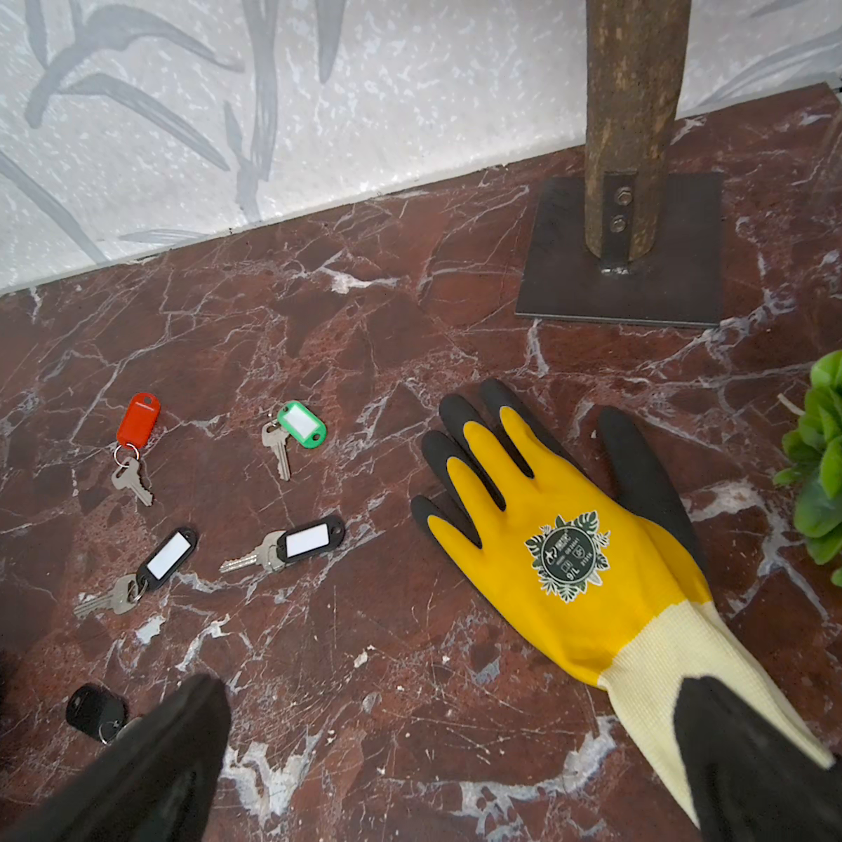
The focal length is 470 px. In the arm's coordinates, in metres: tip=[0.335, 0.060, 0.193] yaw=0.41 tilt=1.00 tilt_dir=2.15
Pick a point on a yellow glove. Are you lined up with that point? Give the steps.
Yellow glove: pixel (589, 574)
Spot straight below the gripper: (538, 706)
Error right in the image ≈ 0.034 m
Error up in the image ≈ 0.057 m
Image right, in the arm's axes = (cos(yaw), sin(yaw)) = (cos(0.41), sin(0.41)) = (0.917, 0.399)
Image up, in the arm's axes = (-sin(yaw), cos(yaw)) = (-0.399, 0.917)
Move = error right × image right + error up × image up = 0.034 × (0.917, 0.399) + 0.057 × (-0.399, 0.917) = (0.008, 0.066) m
New position = tip + move = (0.335, 0.060) + (0.008, 0.066) = (0.343, 0.126) m
Distance to move = √(0.008² + 0.066²) = 0.066 m
Lined up (within 0.02 m)? 0.066 ≥ 0.02, so no
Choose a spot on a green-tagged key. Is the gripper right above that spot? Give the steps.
Green-tagged key: pixel (299, 419)
Spot straight below the gripper: (538, 706)
Error right in the image ≈ -0.170 m
Error up in the image ≈ 0.183 m
Image right, in the arm's axes = (cos(yaw), sin(yaw)) = (cos(0.41), sin(0.41)) = (0.917, 0.399)
Image up, in the arm's axes = (-sin(yaw), cos(yaw)) = (-0.399, 0.917)
Move = error right × image right + error up × image up = -0.170 × (0.917, 0.399) + 0.183 × (-0.399, 0.917) = (-0.229, 0.100) m
New position = tip + move = (0.335, 0.060) + (-0.229, 0.100) = (0.106, 0.160) m
Distance to move = √((-0.229)² + 0.100²) = 0.250 m
Lined up (within 0.02 m)? 0.250 ≥ 0.02, so no
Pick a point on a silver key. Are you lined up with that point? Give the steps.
Silver key: pixel (125, 478)
Spot straight below the gripper: (538, 706)
Error right in the image ≈ -0.321 m
Error up in the image ≈ 0.150 m
Image right, in the arm's axes = (cos(yaw), sin(yaw)) = (cos(0.41), sin(0.41)) = (0.917, 0.399)
Image up, in the arm's axes = (-sin(yaw), cos(yaw)) = (-0.399, 0.917)
Move = error right × image right + error up × image up = -0.321 × (0.917, 0.399) + 0.150 × (-0.399, 0.917) = (-0.354, 0.009) m
New position = tip + move = (0.335, 0.060) + (-0.354, 0.009) = (-0.019, 0.069) m
Distance to move = √((-0.354)² + 0.009²) = 0.354 m
Lined up (within 0.02 m)? 0.354 ≥ 0.02, so no
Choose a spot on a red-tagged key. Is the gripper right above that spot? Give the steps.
Red-tagged key: pixel (144, 408)
Spot straight below the gripper: (538, 706)
Error right in the image ≈ -0.313 m
Error up in the image ≈ 0.205 m
Image right, in the arm's axes = (cos(yaw), sin(yaw)) = (cos(0.41), sin(0.41)) = (0.917, 0.399)
Image up, in the arm's axes = (-sin(yaw), cos(yaw)) = (-0.399, 0.917)
Move = error right × image right + error up × image up = -0.313 × (0.917, 0.399) + 0.205 × (-0.399, 0.917) = (-0.369, 0.063) m
New position = tip + move = (0.335, 0.060) + (-0.369, 0.063) = (-0.034, 0.123) m
Distance to move = √((-0.369)² + 0.063²) = 0.374 m
Lined up (within 0.02 m)? 0.374 ≥ 0.02, so no
